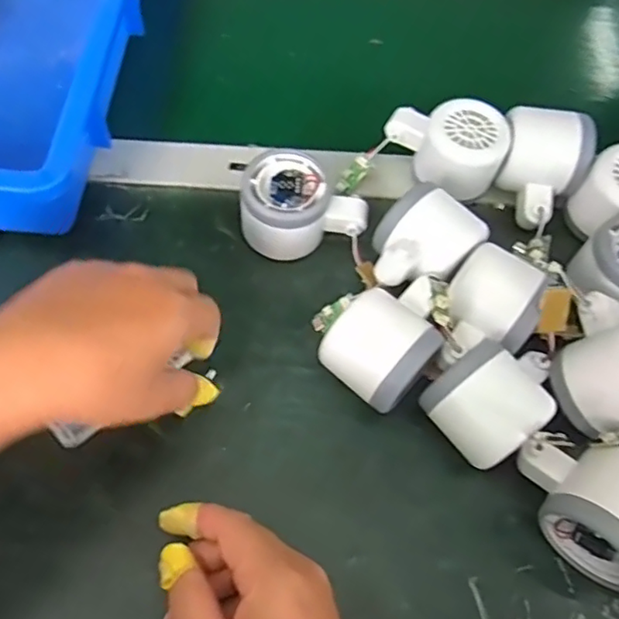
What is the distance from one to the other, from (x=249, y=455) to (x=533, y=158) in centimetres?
28.1

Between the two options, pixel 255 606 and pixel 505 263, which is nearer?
pixel 255 606

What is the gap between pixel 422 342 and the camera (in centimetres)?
33.4

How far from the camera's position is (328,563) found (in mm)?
326

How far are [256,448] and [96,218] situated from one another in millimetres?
200

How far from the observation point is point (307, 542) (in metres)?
0.331

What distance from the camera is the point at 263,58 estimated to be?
538 millimetres

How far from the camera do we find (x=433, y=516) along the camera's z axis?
0.344 meters

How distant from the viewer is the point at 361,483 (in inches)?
13.64

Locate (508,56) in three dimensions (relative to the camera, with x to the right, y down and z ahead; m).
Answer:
(0.204, -0.259, 0.618)

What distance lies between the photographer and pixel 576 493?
0.320 metres

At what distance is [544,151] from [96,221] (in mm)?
317

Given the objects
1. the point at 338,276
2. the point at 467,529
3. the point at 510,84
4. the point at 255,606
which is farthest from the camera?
the point at 510,84

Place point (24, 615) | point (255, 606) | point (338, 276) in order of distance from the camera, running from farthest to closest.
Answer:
point (338, 276), point (24, 615), point (255, 606)

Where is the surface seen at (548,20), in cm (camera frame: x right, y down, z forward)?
(24.1, -29.1, 60.8)

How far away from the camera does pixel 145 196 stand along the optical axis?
43.1 cm

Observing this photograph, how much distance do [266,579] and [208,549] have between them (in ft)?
0.171

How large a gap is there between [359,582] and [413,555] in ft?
0.112

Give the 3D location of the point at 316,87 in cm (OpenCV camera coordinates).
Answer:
(0.6, -20.9, 56.0)

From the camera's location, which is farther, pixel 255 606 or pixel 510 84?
pixel 510 84

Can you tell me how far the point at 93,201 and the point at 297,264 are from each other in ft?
0.501

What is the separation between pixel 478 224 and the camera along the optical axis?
1.241 ft

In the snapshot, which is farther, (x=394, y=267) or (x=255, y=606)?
(x=394, y=267)
